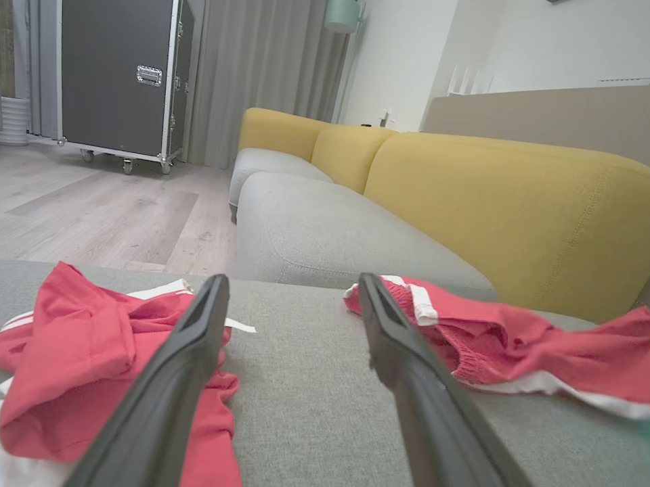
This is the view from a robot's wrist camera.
- Could you tell me how far apart the garment at (535, 352) and the surface at (101, 215) really are? (in feet)
- 5.6 ft
- Along the optical axis, what's the offset from the surface at (331, 268) to the surface at (101, 215)? (in feet)
- 2.7 ft
- Please report the distance between the lens and the garment at (535, 352). (in feet)
- 1.1 ft
- Looking at this photo, what's the depth of the surface at (512, 66)? (in feet)
- 5.7 ft
